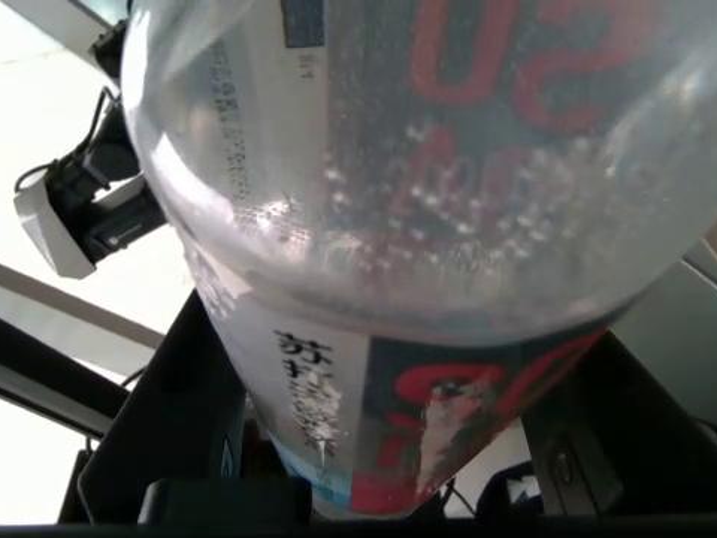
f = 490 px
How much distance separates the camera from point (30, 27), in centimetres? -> about 149.9 cm
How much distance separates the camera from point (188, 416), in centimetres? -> about 7.6 cm
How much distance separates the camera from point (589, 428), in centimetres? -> about 7.8 cm
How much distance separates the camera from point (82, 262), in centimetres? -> about 54.8 cm
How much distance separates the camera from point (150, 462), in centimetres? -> about 6.9 cm
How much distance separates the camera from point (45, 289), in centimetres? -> about 119.3 cm
